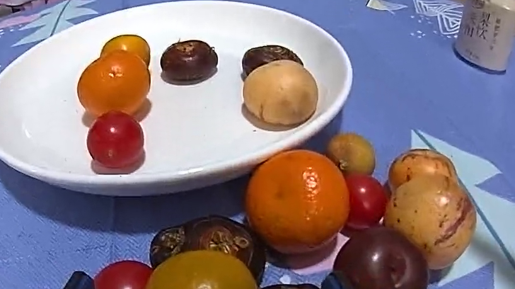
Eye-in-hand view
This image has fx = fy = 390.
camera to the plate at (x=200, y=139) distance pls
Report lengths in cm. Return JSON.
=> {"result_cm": 22.9}
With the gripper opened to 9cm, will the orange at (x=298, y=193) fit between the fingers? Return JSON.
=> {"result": true}
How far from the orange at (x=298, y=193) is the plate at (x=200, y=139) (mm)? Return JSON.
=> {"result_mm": 91}
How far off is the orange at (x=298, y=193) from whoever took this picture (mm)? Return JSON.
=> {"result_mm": 153}
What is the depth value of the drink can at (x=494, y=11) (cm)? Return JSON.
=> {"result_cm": 26.8}
